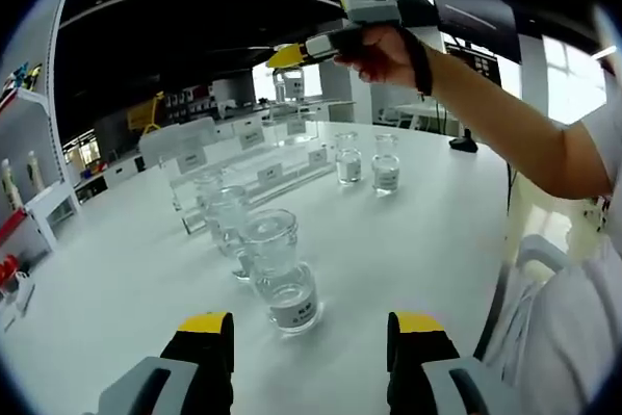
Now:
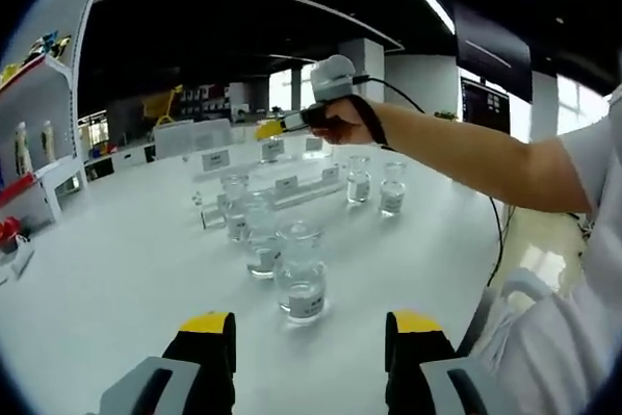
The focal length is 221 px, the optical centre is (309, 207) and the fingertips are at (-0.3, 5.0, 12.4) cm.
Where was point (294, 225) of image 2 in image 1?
[261, 224]
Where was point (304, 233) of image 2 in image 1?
[274, 232]
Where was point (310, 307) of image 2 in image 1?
[298, 315]
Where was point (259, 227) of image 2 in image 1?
[234, 227]
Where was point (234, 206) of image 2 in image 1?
[210, 207]
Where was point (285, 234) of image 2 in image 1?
[252, 236]
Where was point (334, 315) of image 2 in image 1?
[330, 319]
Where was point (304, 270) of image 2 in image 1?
[287, 273]
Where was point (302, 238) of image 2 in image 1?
[271, 239]
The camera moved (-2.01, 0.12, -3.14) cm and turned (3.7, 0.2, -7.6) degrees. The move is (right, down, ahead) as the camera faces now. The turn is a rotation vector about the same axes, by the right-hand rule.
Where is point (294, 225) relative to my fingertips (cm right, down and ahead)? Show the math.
Match in image 1: (261, 224)
Lens distortion: small
With the camera's turn undone = (261, 224) rotated by (-3.7, -0.2, 7.6) degrees = (257, 232)
Disparity in x = 257 - 294 = -37 px
Pixels from centre = 257 - 309 = -52 px
Depth = (focal length × move right - pixels from centre × move ahead) / disparity = (221 × (-2.01) - (-52) × (-3.14)) / (-37) = (-444.21 - 163.28) / (-37) = -607.49 / (-37) = 16.4 cm
Right of the camera = (x - centre x) × depth / focal length = (294 - 309) × 16.4 / 221 = -1.1 cm
Down from the camera = (y - centre y) × depth / focal length = (225 - 207) × 16.4 / 221 = 1.3 cm
Offset = (right, down, depth) - fingertips = (-1.1, 1.3, 16.4) - (-0.3, 5.0, 12.4) = (-0.8, -3.7, 4.0) cm
Would the fingertips close on that exact spot? no
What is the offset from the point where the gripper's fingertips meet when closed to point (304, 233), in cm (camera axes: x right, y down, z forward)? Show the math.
Match in image 1: (274, 232)
Lens distortion: small
With the camera's turn undone = (274, 232) rotated by (-3.7, -0.2, 7.6) degrees = (269, 242)
Disparity in x = 269 - 304 = -35 px
Pixels from centre = 269 - 309 = -40 px
Depth = (focal length × move right - pixels from centre × move ahead) / disparity = (221 × (-2.01) - (-40) × (-3.14)) / (-35) = (-444.21 - 125.6) / (-35) = -569.81 / (-35) = 16.3 cm
Right of the camera = (x - centre x) × depth / focal length = (304 - 309) × 16.3 / 221 = -0.4 cm
Down from the camera = (y - centre y) × depth / focal length = (233 - 207) × 16.3 / 221 = 1.9 cm
Offset = (right, down, depth) - fingertips = (-0.4, 1.9, 16.3) - (-0.3, 5.0, 12.4) = (-0.1, -3.1, 3.9) cm
Would the fingertips close on that exact spot? no
